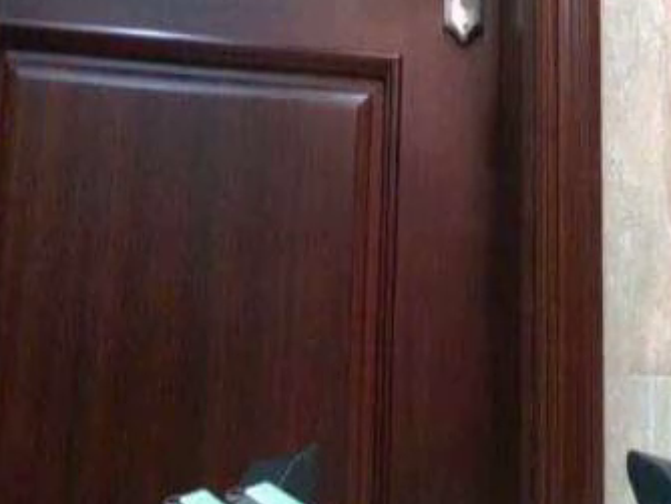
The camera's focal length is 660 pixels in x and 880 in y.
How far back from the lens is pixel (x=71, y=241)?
The estimated depth of pixel (x=71, y=241) from the camera is 70.5 cm.
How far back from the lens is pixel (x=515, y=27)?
The estimated depth of pixel (x=515, y=27) from the camera is 66.5 cm.
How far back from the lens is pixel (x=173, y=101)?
The estimated depth of pixel (x=173, y=101) from the camera is 71.8 cm.
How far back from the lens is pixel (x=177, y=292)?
The estimated depth of pixel (x=177, y=292) from the camera is 69.9 cm.
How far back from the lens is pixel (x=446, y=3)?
The estimated depth of pixel (x=446, y=3) from the camera is 71.8 cm.
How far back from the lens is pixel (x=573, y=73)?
The estimated depth of pixel (x=573, y=73) from the camera is 59.2 cm.
